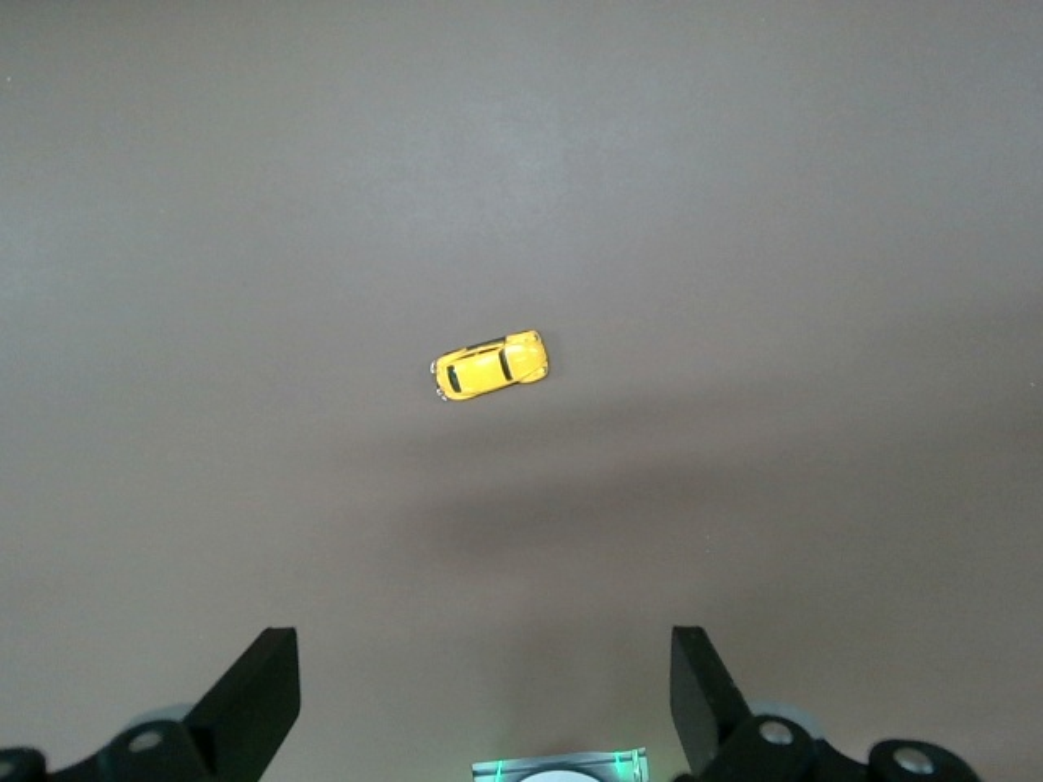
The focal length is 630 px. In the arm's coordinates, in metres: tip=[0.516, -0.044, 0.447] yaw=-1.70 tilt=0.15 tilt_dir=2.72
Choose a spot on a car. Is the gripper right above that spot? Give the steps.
Car: pixel (488, 367)
Spot straight below the gripper: (535, 355)
Offset right in the image ≈ -0.044 m
Offset up in the image ≈ -0.009 m
Image right, in the arm's axes = (cos(yaw), sin(yaw)) = (cos(-1.70), sin(-1.70)) = (-0.129, -0.992)
Image up, in the arm's axes = (-sin(yaw), cos(yaw)) = (0.992, -0.129)
Move = offset right · image right + offset up · image up = -0.044 · (-0.129, -0.992) + (-0.009) · (0.992, -0.129) = (-0.003, 0.045) m
Goal = tip + move = (0.516, -0.044) + (-0.003, 0.045) = (0.513, 0.001) m
Distance to move = √((-0.003)² + 0.045²) = 0.045 m
Lined up (within 0.02 m)? 0.045 ≥ 0.02, so no
